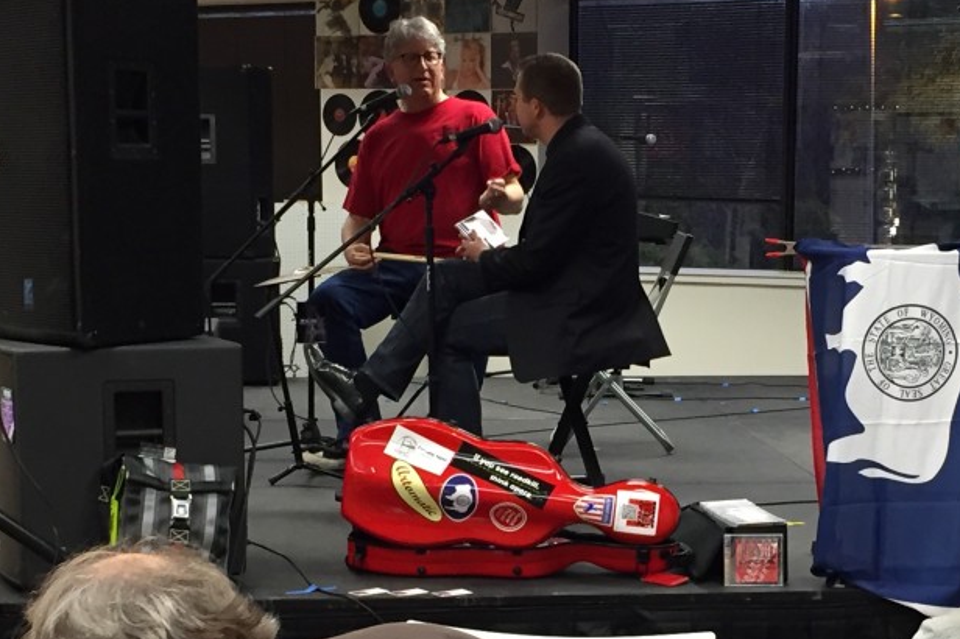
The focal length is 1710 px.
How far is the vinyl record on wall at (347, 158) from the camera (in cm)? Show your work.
Edges: (356, 136), (342, 185)
Real size across the line of sight: about 26.0 cm
Size in the image = sqrt((356 - 342)^2 + (185 - 136)^2) = 51 px
Depth = focal length * real size / size in the image = 1710 * 26.0 / 51 = 871.8 cm
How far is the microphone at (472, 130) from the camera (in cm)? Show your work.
Edges: (440, 139), (505, 127)
Real size across the line of sight: about 17.4 cm
Size in the image = sqrt((505 - 440)^2 + (139 - 127)^2) = 66 px
Depth = focal length * real size / size in the image = 1710 * 17.4 / 66 = 450.8 cm
